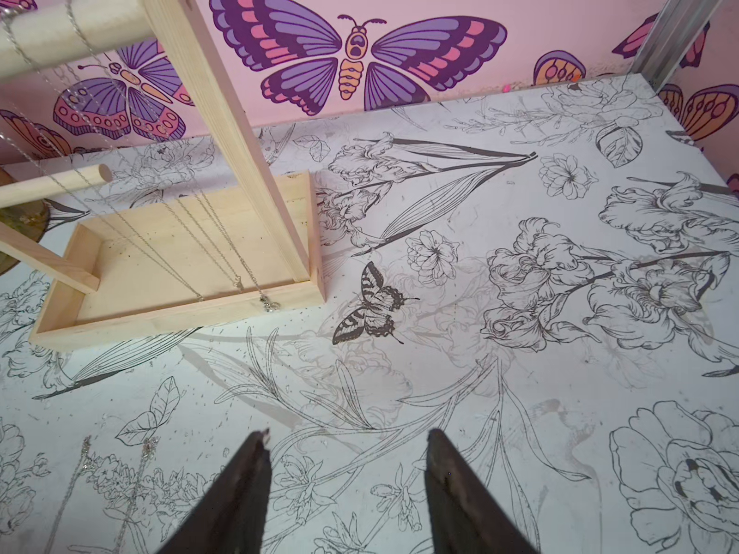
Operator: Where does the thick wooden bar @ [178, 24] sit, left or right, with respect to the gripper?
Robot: Left for the thick wooden bar @ [178, 24].
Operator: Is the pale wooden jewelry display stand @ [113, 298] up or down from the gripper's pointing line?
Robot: In the end effector's frame, the vertical direction toward the pale wooden jewelry display stand @ [113, 298] is down.
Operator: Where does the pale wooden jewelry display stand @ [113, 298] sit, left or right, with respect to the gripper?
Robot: Left for the pale wooden jewelry display stand @ [113, 298].
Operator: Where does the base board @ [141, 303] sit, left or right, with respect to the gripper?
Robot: Left for the base board @ [141, 303].
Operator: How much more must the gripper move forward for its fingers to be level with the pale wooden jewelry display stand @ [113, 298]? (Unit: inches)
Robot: 10.1 inches more.
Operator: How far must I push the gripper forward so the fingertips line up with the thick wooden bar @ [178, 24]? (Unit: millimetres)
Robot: Looks like 98 millimetres.
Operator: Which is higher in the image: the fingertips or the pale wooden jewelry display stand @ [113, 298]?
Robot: The pale wooden jewelry display stand @ [113, 298] is higher in the image.
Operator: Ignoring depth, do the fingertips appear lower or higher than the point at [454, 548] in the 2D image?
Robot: The fingertips are higher in the 2D image.
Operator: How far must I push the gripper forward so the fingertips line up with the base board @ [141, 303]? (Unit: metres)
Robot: Approx. 0.246 metres.
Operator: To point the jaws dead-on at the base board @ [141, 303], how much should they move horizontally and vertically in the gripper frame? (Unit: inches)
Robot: The alignment correction needed for the base board @ [141, 303] in the gripper's own frame is 9.5 inches left and 4.2 inches down.
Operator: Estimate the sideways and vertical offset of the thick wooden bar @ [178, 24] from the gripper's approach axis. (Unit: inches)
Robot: The in-plane displacement from the gripper axis to the thick wooden bar @ [178, 24] amounts to 2.8 inches left and 4.6 inches up.
